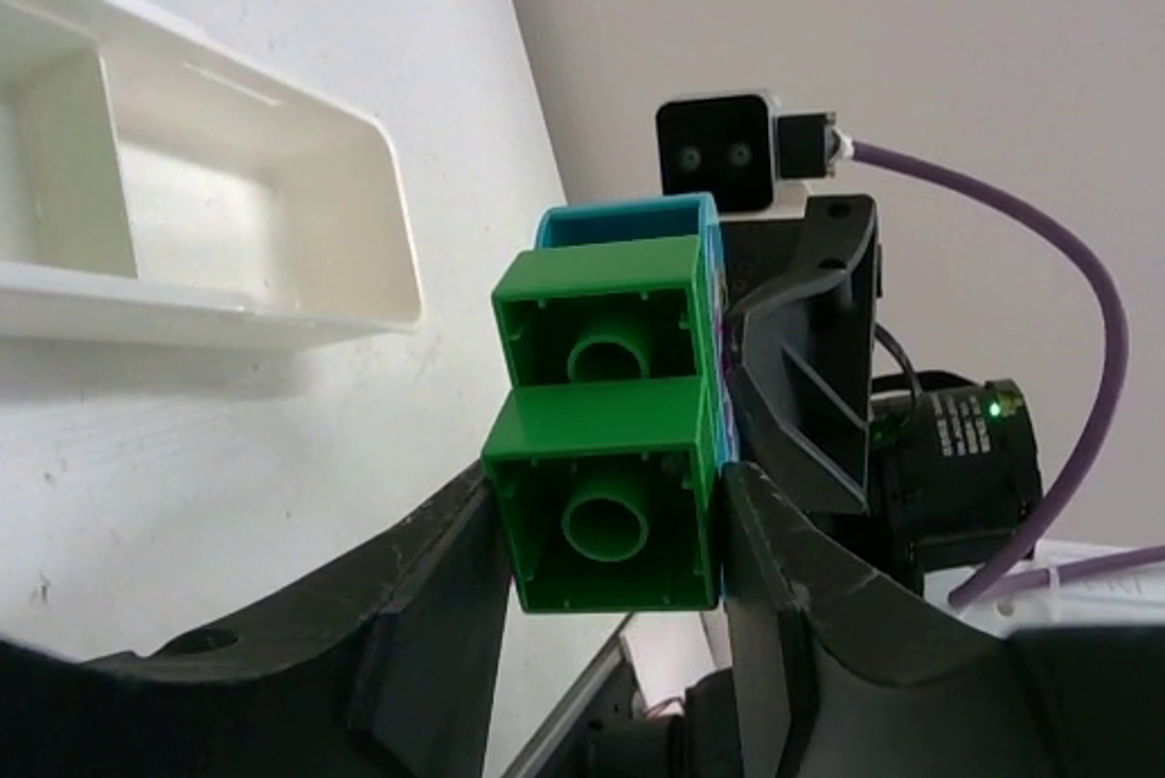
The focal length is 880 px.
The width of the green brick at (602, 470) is 31 millimetres.
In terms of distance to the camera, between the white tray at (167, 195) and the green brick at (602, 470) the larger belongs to the white tray.
